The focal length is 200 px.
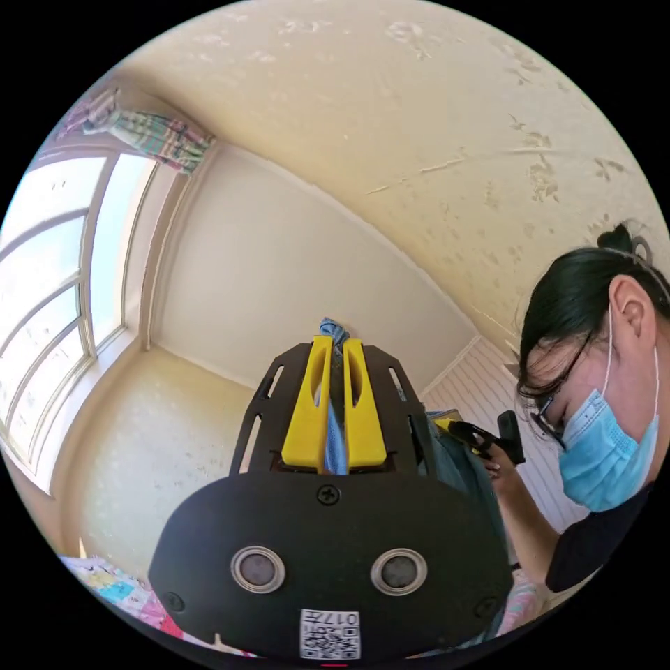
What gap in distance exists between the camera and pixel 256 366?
2.364 meters

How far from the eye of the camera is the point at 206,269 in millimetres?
1604

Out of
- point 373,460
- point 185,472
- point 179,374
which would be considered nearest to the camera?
point 373,460

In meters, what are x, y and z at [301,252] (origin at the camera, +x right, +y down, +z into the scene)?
(-0.332, -0.799, 1.639)

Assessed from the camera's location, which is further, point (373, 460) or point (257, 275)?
point (257, 275)

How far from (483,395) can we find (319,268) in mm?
2533

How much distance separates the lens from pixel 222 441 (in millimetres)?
1852

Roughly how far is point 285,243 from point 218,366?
1.798 metres

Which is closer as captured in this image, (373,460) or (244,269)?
(373,460)

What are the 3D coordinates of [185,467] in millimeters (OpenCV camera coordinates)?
(-1567, 1282, 1384)

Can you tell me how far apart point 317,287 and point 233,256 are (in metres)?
0.862

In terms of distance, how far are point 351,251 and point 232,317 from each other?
4.589ft

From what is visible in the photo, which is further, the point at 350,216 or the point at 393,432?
the point at 350,216

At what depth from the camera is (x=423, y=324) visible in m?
2.161

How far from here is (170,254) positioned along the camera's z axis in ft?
4.703

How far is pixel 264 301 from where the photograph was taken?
1.881m

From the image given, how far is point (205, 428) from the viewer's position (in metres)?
1.837

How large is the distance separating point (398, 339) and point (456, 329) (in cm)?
79.3

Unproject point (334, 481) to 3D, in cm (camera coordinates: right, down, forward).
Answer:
(-0.1, 4.1, 5.0)

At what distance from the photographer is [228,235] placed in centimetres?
146.1

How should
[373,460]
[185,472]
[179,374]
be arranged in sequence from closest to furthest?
1. [373,460]
2. [185,472]
3. [179,374]

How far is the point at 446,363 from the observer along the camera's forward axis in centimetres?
259.7

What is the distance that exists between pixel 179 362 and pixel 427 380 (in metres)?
3.550
